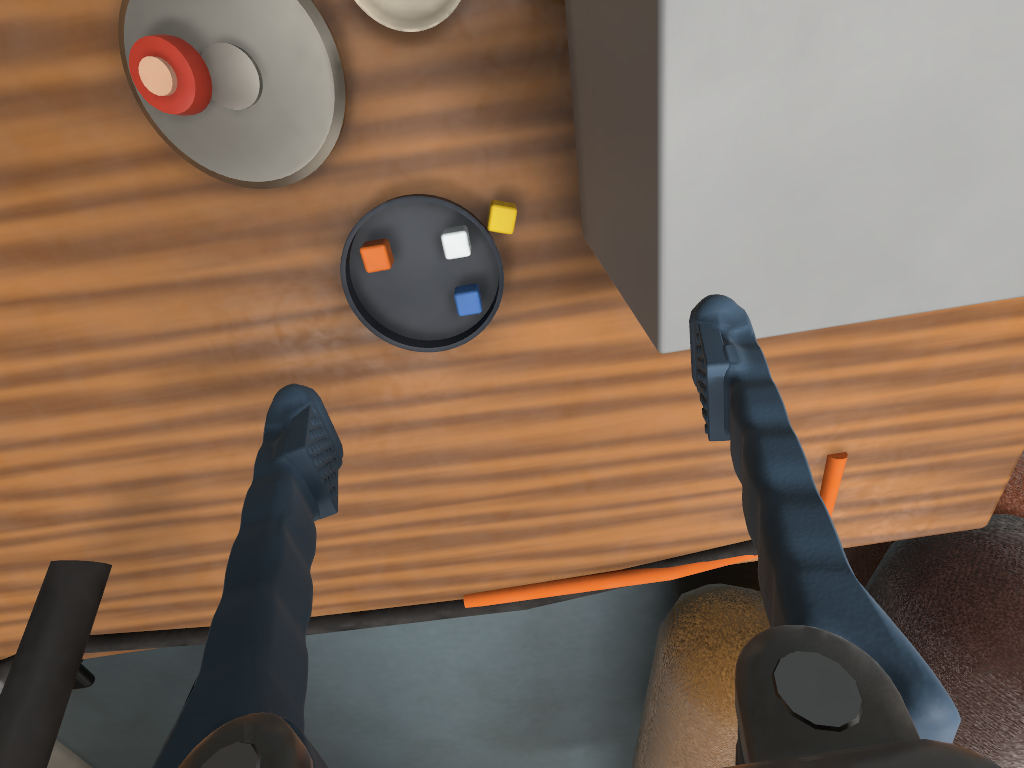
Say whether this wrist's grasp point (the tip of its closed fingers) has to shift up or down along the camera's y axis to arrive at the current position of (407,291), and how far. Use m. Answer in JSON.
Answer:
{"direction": "up", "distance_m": 0.105}

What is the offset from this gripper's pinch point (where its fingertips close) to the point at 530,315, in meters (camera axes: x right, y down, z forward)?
(0.024, -0.081, 0.434)

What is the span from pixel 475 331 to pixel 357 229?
0.546 ft

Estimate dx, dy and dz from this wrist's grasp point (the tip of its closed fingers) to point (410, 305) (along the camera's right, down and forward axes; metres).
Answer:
(-0.116, -0.090, 0.414)

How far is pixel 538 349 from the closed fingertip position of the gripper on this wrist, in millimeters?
461

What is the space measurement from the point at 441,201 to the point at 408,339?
0.559 feet

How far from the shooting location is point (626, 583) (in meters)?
0.85

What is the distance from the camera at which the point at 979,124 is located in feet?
0.87

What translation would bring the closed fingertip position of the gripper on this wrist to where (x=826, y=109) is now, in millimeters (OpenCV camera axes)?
(161, -137, 80)

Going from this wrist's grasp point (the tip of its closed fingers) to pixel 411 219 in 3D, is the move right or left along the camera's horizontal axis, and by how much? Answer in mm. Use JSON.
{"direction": "left", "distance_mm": 105}

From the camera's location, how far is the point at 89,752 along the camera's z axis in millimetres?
2839

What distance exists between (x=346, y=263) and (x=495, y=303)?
166mm

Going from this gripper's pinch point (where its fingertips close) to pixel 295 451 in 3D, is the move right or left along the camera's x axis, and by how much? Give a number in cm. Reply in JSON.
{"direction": "left", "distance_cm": 5.8}

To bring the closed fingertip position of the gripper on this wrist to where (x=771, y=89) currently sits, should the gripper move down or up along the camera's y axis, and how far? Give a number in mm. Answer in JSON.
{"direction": "up", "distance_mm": 144}

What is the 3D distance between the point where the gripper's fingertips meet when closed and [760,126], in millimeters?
201

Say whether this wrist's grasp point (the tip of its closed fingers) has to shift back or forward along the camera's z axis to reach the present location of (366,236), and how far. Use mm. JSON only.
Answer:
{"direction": "forward", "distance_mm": 371}

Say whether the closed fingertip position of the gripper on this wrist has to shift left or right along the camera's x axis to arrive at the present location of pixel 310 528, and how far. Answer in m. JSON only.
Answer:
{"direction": "left", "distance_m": 0.052}

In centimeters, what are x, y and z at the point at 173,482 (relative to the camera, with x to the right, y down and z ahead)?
(-47.3, 13.8, 71.1)

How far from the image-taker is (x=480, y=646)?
2.53 m

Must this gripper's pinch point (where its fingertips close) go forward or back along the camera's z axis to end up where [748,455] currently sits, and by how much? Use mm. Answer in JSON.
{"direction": "back", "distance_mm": 72}
